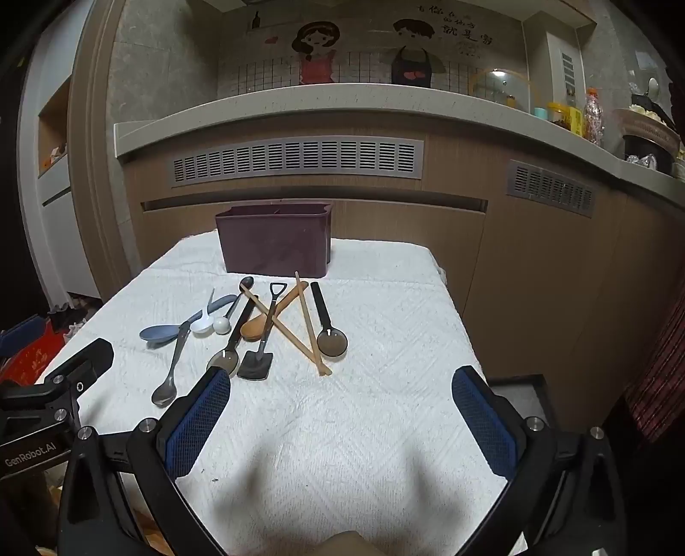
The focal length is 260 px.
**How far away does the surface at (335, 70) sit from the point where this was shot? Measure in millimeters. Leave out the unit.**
769

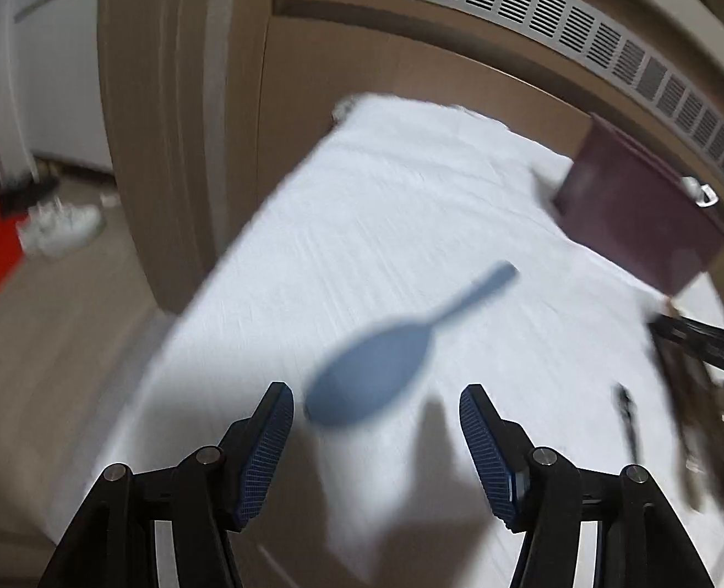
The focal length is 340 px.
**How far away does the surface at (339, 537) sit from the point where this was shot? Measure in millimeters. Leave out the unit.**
101

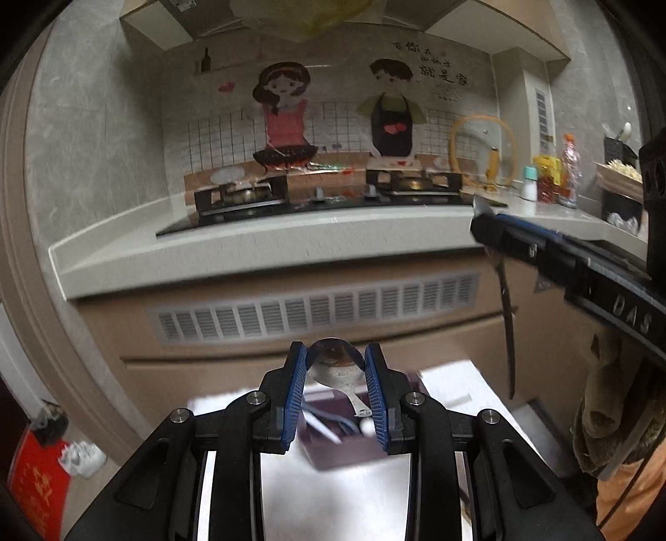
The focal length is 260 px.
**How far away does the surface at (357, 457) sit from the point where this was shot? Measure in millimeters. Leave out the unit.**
300

